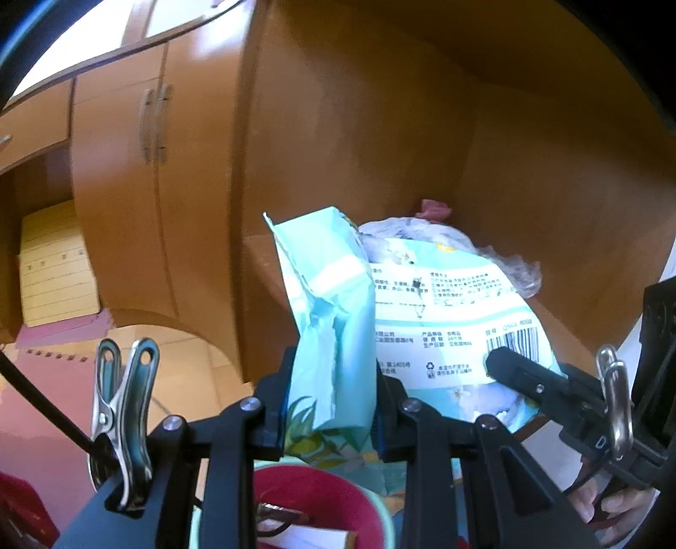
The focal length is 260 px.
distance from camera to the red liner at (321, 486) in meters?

roughly 0.297 meters

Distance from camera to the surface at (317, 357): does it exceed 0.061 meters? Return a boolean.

true

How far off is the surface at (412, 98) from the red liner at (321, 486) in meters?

roughly 0.578 meters

